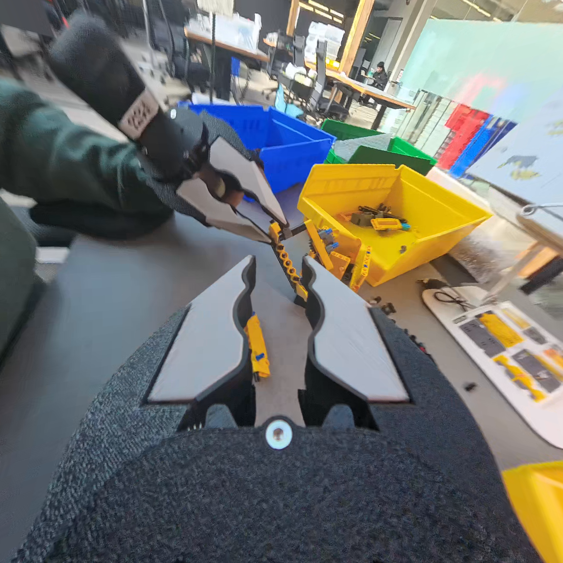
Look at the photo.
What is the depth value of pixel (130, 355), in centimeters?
Roughly 21.9 cm from the viewpoint.
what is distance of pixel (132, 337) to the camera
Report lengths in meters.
Somewhere near 0.230 m.
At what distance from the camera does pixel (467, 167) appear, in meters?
4.002 m from the camera.
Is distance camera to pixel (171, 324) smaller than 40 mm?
Nope
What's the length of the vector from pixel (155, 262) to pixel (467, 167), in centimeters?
Straight line: 531.8 cm.
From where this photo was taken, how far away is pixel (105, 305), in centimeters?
The camera is 24.5 cm from pixel (105, 305).
